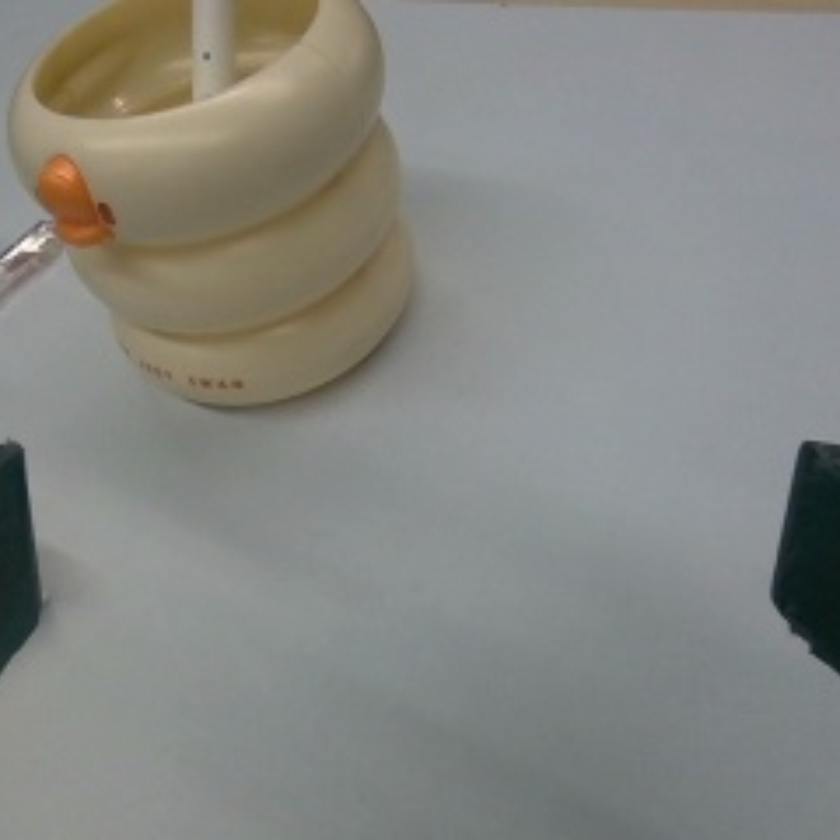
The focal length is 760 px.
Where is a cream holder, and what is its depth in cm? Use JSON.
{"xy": [222, 201], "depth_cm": 17.7}
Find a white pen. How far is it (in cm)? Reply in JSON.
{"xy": [36, 250], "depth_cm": 31.2}
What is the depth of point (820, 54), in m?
0.296
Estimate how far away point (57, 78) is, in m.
0.209
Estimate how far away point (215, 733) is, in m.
0.181
